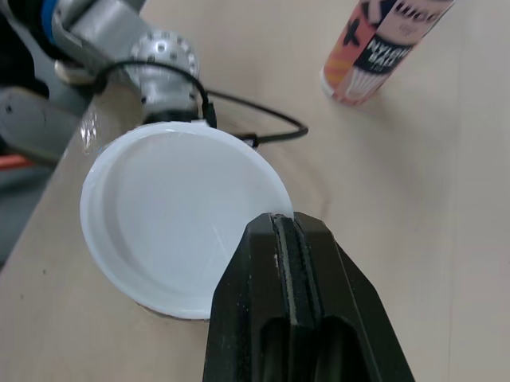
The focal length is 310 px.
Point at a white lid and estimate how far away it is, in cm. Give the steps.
Location: (172, 194)
Opposite edges: (114, 284), (235, 138)
Size in the image = √((235 − 114)² + (284 − 138)²) = 190 px
Actual size ≈ 6.2 cm
Distance from the camera = focal length × actual size ÷ size in the image = 310 × 6.2 ÷ 190 = 10.1 cm
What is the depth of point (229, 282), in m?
0.065
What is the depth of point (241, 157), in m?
0.100
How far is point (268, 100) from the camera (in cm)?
31.1
